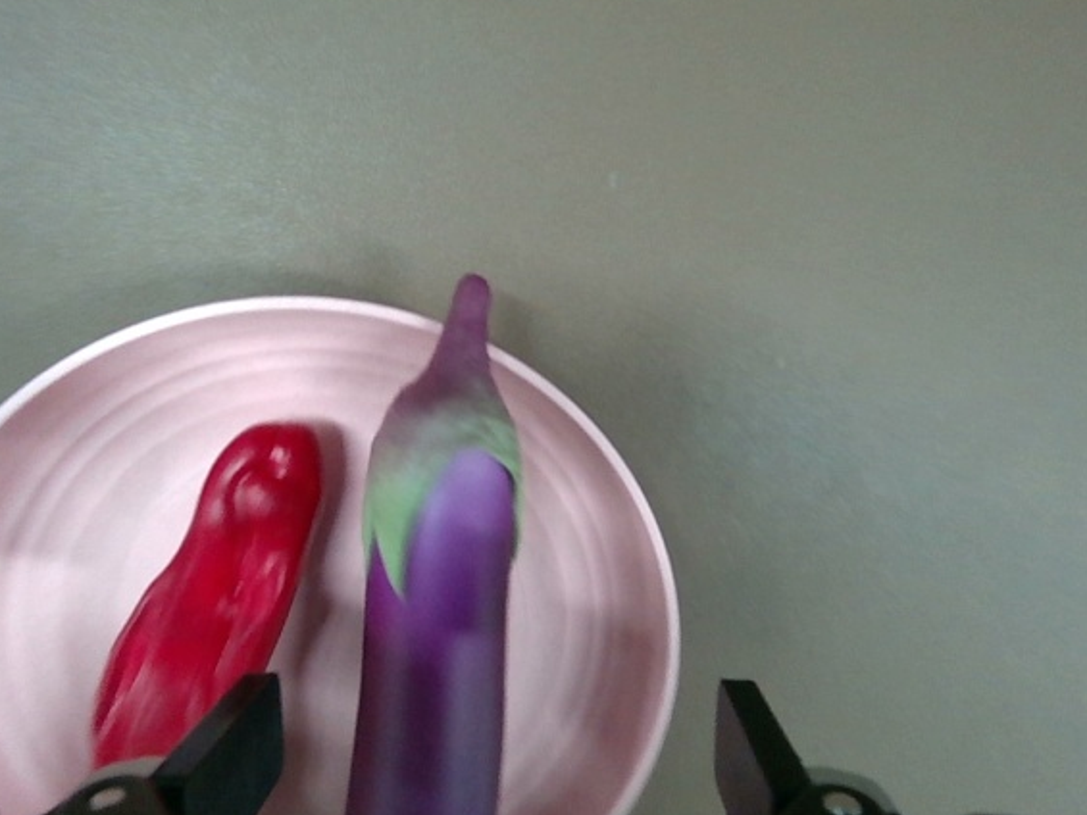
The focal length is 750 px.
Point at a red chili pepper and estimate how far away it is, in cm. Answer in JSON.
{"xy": [204, 625], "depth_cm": 17.9}
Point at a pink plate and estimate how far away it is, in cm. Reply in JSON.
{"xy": [60, 508], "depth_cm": 19.3}
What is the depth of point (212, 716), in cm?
12.9
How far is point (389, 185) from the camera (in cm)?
19.9
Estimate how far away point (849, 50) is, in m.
0.214
